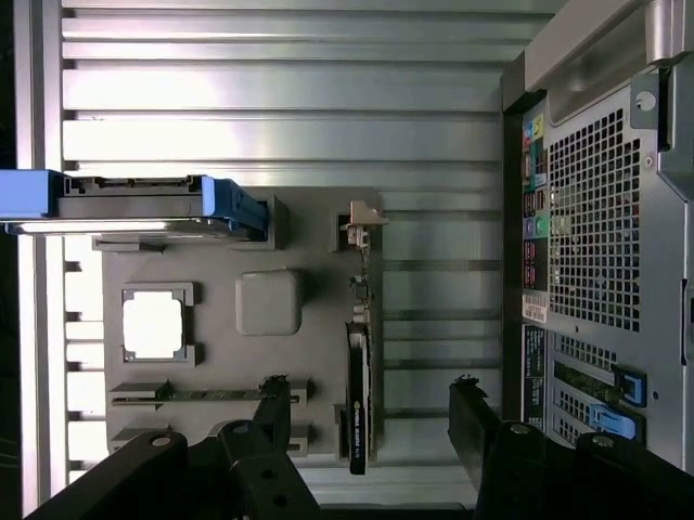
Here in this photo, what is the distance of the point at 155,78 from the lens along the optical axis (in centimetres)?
33.6

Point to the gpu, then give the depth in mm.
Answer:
(359, 374), 259 mm

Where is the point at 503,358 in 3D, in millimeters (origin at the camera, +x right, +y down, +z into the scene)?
(121, 71, 327)

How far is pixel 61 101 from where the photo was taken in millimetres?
335

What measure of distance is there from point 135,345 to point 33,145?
0.180m

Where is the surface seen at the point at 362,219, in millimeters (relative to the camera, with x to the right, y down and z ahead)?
(8, -23, 213)

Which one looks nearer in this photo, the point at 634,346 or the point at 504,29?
the point at 634,346

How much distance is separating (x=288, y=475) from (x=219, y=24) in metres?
0.355

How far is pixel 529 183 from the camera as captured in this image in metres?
0.310

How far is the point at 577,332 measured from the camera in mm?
252

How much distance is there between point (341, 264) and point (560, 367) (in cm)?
17.8

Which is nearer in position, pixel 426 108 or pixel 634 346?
pixel 634 346

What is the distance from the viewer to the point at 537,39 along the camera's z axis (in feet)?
0.871

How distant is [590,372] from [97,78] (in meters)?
0.413

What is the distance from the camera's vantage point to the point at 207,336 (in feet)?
1.086

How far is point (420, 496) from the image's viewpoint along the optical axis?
34.3 centimetres

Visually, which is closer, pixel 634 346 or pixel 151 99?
pixel 634 346

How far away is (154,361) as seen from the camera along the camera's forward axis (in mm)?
319
